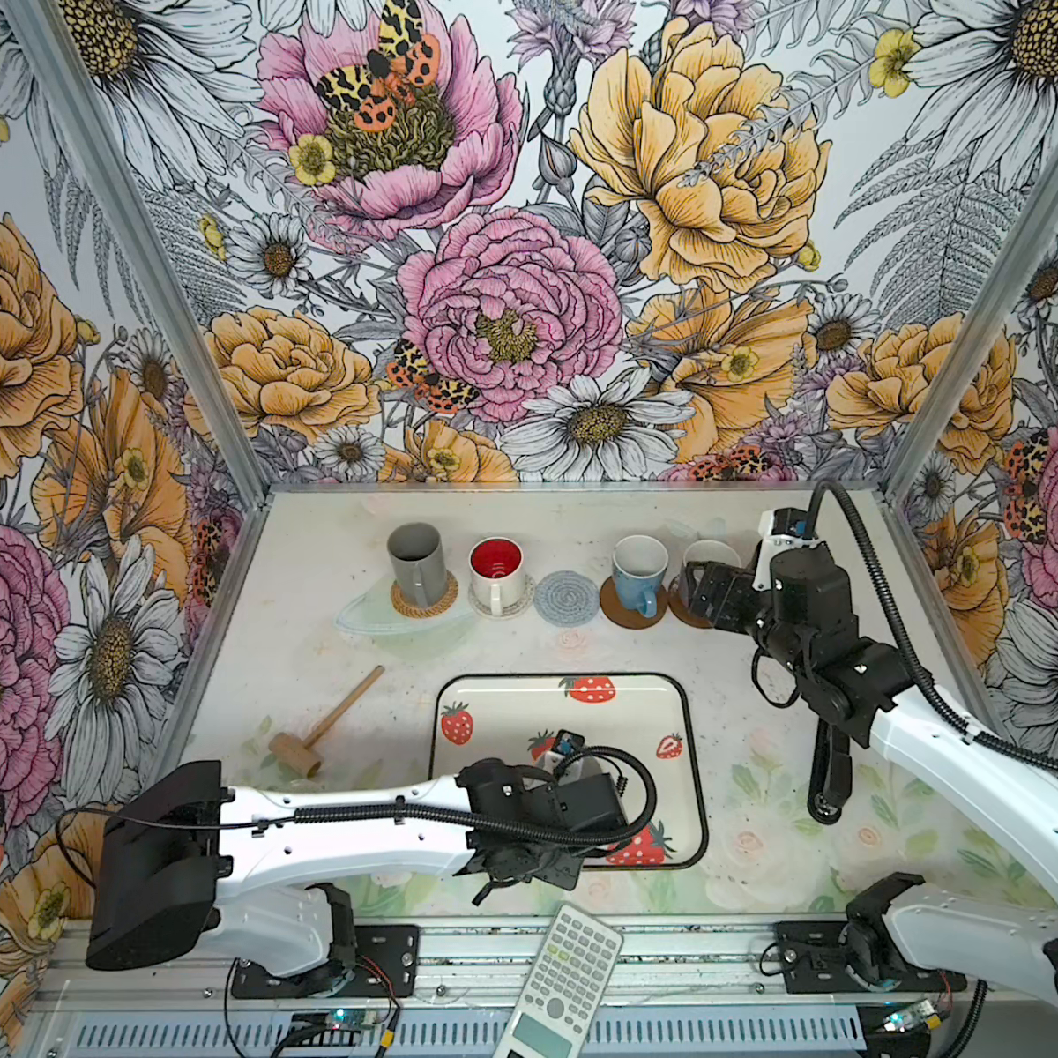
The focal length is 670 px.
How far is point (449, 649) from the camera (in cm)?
103.1
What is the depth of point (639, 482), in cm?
130.1
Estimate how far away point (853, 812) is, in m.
0.862
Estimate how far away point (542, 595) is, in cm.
108.3
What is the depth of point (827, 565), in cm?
60.8
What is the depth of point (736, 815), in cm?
86.3
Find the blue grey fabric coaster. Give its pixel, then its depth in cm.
(565, 598), 107.9 cm
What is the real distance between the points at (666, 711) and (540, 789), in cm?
39.3
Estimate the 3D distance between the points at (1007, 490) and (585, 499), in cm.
66.7
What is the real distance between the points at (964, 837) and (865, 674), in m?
0.458
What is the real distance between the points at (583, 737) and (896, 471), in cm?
86.7
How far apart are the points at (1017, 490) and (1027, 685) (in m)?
0.279
